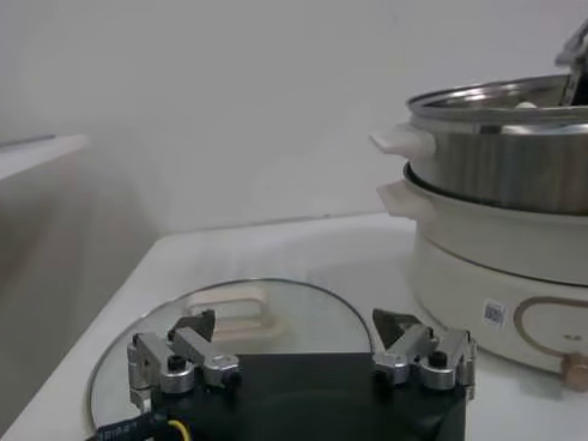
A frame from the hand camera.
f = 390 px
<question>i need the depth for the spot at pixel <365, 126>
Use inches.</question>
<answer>27.0 inches</answer>
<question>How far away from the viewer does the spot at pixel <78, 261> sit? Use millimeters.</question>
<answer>771 millimeters</answer>
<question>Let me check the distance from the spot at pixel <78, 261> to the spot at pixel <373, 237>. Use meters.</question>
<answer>0.581 meters</answer>
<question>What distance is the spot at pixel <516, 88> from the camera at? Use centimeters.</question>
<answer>48.5 centimeters</answer>
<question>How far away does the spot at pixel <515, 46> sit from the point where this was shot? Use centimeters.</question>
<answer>64.2 centimeters</answer>
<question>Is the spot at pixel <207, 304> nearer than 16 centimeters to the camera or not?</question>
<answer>no</answer>
